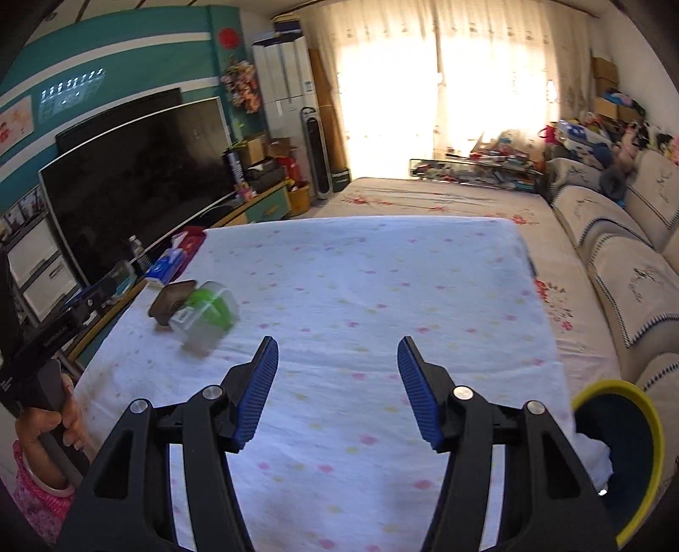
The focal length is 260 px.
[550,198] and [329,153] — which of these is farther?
[329,153]

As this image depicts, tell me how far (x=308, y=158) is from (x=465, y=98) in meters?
1.681

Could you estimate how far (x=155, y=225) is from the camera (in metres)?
1.412

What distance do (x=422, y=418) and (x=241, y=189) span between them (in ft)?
6.855

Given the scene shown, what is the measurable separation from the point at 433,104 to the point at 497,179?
0.968m

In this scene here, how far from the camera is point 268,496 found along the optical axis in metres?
0.135

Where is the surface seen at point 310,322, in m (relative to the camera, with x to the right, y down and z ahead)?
(-0.028, 0.048, 0.274)

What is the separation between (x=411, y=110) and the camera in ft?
7.079

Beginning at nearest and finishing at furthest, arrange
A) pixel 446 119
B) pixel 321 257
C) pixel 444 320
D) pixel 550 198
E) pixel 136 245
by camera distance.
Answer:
pixel 444 320, pixel 321 257, pixel 136 245, pixel 550 198, pixel 446 119

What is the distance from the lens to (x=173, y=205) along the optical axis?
59.76 inches

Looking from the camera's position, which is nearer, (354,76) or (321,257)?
(321,257)

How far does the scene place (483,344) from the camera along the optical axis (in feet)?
0.695

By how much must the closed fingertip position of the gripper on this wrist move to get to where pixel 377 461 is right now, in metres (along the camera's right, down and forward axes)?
(0.028, 0.095, 0.022)

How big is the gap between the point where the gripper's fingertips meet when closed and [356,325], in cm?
13.3

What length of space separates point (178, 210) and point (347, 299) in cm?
177.8

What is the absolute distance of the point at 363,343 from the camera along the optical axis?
24.1cm

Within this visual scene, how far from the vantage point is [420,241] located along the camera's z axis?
0.339 meters

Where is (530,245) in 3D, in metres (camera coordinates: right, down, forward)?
(1.094, -0.181, 1.176)

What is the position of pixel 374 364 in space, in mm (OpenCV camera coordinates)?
(33, 77, 220)

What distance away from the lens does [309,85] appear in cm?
201.5

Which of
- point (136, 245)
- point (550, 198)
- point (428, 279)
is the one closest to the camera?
point (428, 279)

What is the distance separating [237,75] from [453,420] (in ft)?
8.822

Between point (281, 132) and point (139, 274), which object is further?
point (281, 132)

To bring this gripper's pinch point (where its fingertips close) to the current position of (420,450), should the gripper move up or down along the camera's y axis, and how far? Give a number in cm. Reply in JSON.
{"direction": "down", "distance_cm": 8.9}

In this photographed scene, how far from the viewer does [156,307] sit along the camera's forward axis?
0.304 meters

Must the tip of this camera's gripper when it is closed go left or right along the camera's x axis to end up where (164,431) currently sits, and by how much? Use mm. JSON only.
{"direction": "left", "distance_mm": 54}

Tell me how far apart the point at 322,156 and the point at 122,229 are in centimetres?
184.6
